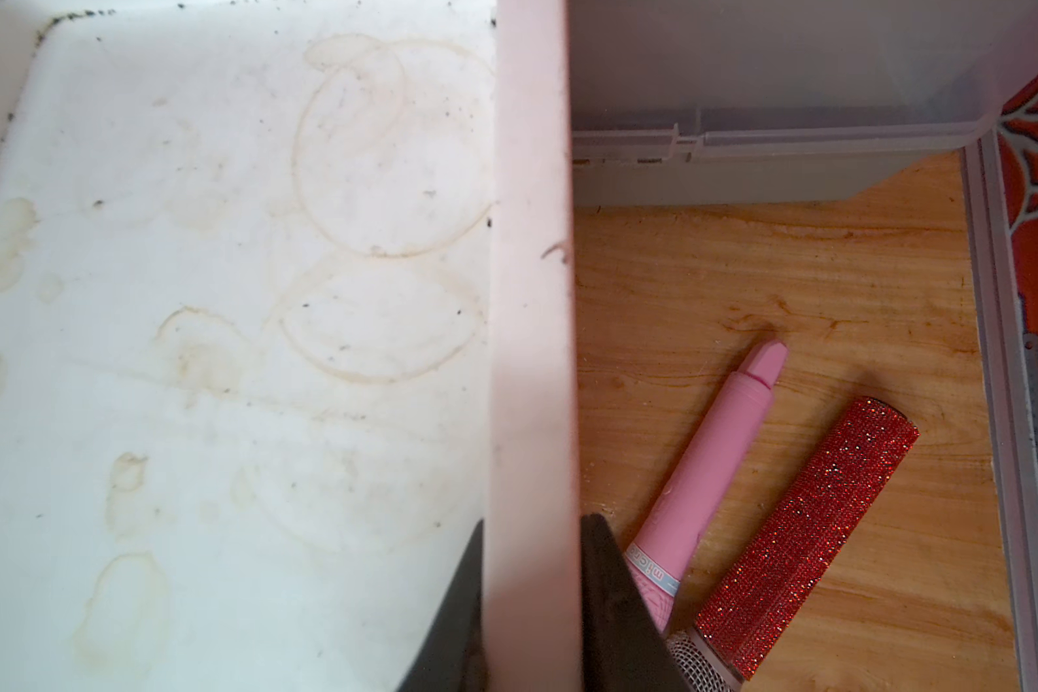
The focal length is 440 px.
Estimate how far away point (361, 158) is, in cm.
12.2
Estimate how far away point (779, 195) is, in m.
0.34
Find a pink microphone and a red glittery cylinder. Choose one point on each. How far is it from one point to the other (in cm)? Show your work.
Pink microphone: pixel (660, 551), depth ≈ 28.1 cm
Red glittery cylinder: pixel (756, 600), depth ≈ 27.0 cm
Offset across the image ≈ 6.0 cm
Depth offset = 28.1 - 27.0 = 1.1 cm
Straight-line distance = sqrt(offset across the image^2 + depth offset^2) = sqrt(6.0^2 + 1.1^2) = 6.1 cm
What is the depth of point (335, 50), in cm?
13.2
